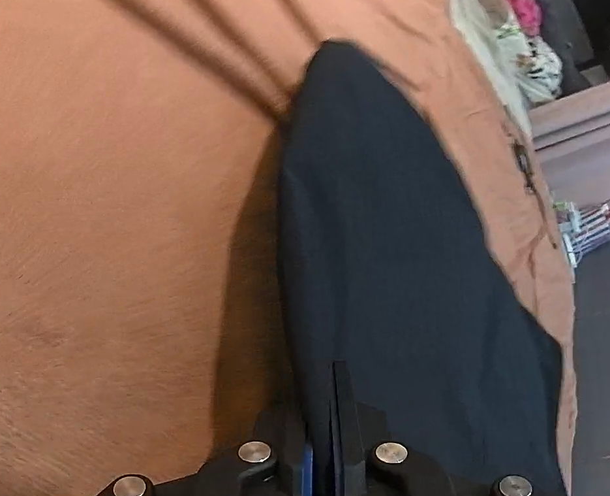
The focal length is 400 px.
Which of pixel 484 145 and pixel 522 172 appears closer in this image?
pixel 484 145

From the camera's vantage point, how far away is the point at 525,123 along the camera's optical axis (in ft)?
4.055

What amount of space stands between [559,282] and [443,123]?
548mm

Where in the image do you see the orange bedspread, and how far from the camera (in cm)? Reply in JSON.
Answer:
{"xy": [21, 140], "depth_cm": 9.3}

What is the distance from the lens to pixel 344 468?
0.235 ft

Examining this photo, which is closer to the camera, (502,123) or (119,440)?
(119,440)

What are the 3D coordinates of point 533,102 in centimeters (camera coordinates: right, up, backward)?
(100.7, 66.0, -149.1)

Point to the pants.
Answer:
(398, 232)

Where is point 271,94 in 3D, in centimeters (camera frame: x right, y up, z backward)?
(-1.7, 7.7, -19.0)

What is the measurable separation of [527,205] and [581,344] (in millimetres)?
1186

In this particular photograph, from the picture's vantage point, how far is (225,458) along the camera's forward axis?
7.3 cm

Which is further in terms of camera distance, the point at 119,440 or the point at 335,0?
the point at 335,0

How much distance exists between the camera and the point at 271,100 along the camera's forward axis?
7.44 inches

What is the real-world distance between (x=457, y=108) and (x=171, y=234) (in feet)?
1.601

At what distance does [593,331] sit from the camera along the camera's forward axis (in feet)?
4.635

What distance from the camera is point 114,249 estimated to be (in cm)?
10.9

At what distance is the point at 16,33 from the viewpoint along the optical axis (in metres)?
0.095

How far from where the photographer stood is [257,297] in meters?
0.146

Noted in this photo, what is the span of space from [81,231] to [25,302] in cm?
2.7
